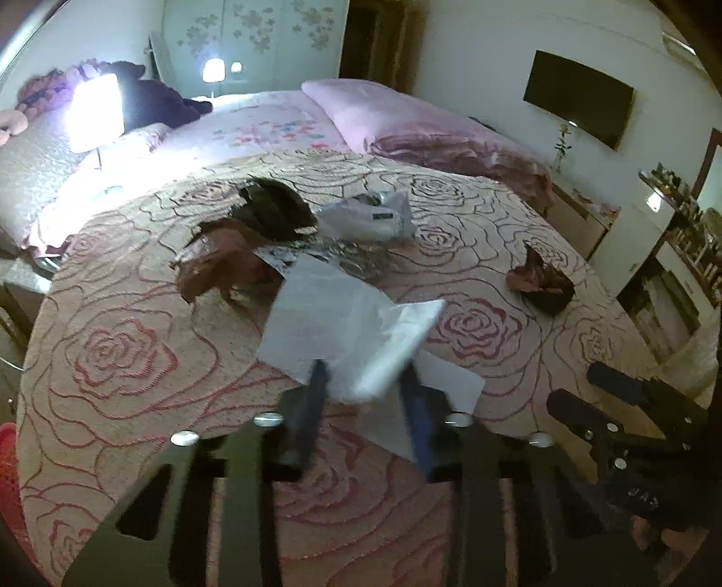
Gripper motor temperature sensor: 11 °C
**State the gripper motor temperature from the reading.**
11 °C

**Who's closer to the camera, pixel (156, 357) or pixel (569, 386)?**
pixel (156, 357)

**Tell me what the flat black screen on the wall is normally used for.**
It is normally used for watching programmes and videos.

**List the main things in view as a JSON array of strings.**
["rose-patterned cover", "white paper", "crumpled brown and dark scraps", "crumpled white packaging", "black gripper jaws", "lit lamps", "pink bedding", "wall-mounted screen", "wardrobe with floral doors"]

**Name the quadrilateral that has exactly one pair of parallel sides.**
A trapezoid (trapezium in British English)

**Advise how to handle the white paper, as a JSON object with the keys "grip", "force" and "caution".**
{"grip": "pinch a raised edge or fold between the jaws", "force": "light", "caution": "lift slowly so it does not tear or drag the cover beneath it"}

